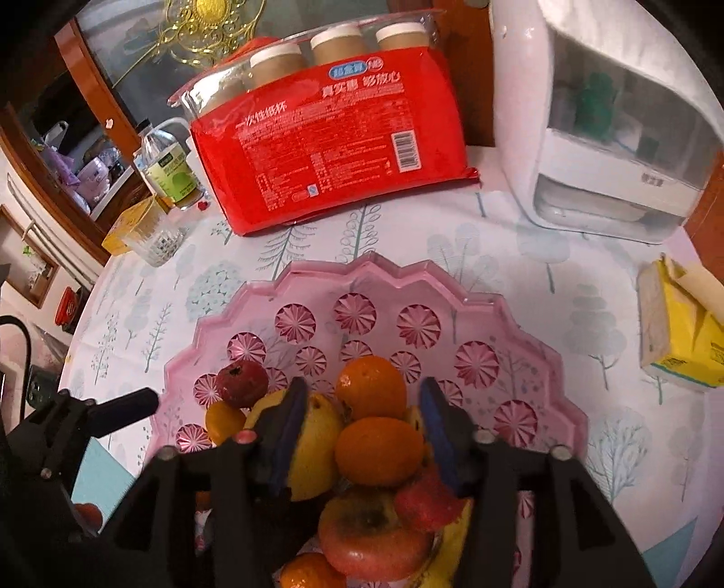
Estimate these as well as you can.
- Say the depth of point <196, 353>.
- 173 millimeters
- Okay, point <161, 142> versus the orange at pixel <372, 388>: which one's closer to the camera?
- the orange at pixel <372, 388>
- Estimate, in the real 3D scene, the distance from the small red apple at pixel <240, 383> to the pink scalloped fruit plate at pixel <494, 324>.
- 156 millimeters
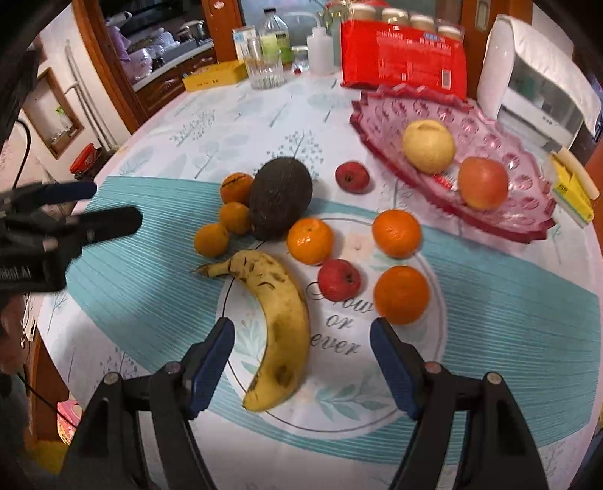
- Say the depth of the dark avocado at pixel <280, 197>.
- 193 millimeters
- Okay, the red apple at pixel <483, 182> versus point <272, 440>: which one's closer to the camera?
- point <272, 440>
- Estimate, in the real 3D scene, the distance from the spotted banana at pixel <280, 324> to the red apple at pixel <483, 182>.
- 245 millimeters
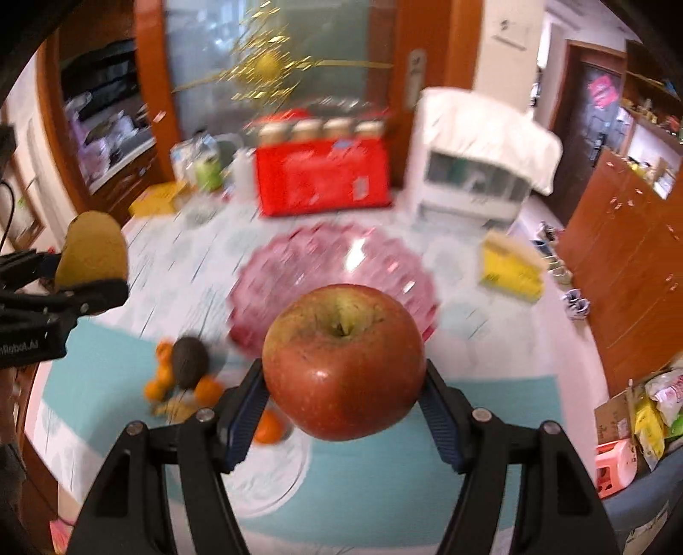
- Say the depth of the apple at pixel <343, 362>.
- 83 millimeters
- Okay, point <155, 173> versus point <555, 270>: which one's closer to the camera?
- point <155, 173>
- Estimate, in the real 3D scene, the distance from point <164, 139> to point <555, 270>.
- 2404 millimeters
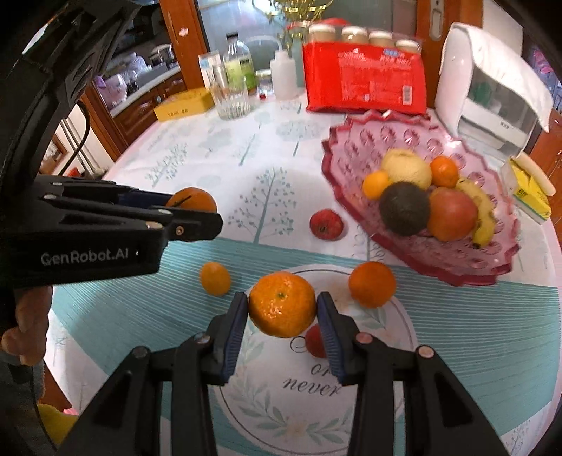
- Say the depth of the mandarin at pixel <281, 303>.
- 105 millimeters
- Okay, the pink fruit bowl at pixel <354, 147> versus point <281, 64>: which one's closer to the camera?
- the pink fruit bowl at pixel <354, 147>
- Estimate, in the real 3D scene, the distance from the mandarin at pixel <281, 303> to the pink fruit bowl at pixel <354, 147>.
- 235 millimeters
